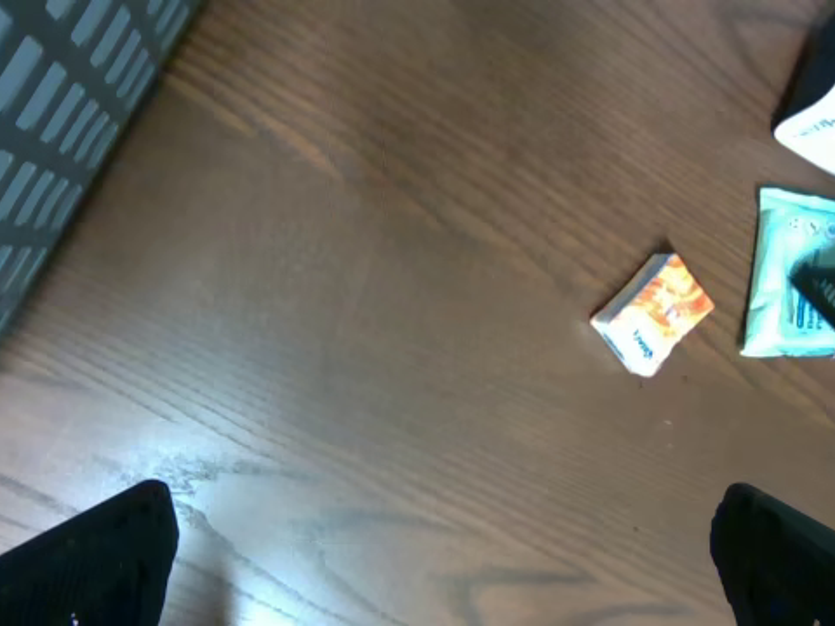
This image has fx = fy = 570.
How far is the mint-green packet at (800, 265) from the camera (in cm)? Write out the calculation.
Physical size ~ 12.9 cm
Endpoints: (784, 355), (812, 198)
Size in the image = sqrt((812 - 784)**2 + (355 - 198)**2) = 159 px
Depth = focal length * physical size / size in the image = 570 * 12.9 / 159 = 46.2 cm
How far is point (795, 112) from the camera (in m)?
0.415
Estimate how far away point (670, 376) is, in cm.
42.5
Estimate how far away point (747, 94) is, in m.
0.434
